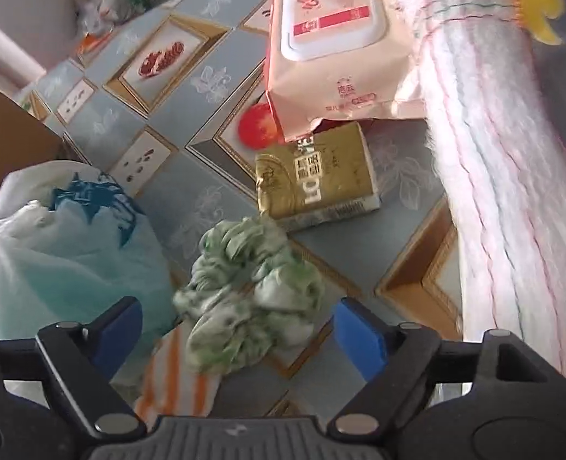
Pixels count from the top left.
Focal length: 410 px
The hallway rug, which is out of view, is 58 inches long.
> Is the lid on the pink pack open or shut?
The lid on the pink pack is shut.
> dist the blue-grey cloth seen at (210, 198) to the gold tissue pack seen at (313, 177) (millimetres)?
Estimated: 97mm.
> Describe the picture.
A gripper is over a patterned tablecloth with a green-and-white scrunchie, a small gold pack, a pink pack with a white lid, a pale plastic bag and a white striped cloth.
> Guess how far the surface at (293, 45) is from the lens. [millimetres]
Looks like 265mm.
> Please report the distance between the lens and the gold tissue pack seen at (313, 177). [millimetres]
Its depth is about 245mm.
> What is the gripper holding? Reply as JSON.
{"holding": null}
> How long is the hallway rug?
58 inches
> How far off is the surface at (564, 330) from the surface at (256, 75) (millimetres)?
They're about 307mm apart.
